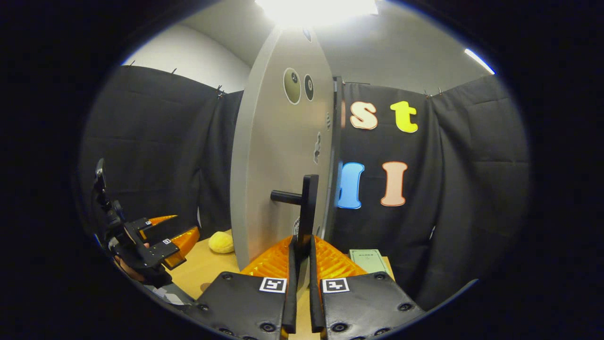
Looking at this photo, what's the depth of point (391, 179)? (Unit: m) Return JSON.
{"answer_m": 0.766}
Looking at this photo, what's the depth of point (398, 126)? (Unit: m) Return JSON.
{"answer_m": 0.762}
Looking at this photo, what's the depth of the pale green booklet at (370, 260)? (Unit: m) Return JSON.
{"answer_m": 0.556}
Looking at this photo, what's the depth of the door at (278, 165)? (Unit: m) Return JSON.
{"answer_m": 0.118}
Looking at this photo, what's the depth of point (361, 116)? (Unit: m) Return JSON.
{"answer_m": 0.818}
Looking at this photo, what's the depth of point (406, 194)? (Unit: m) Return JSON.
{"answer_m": 0.737}
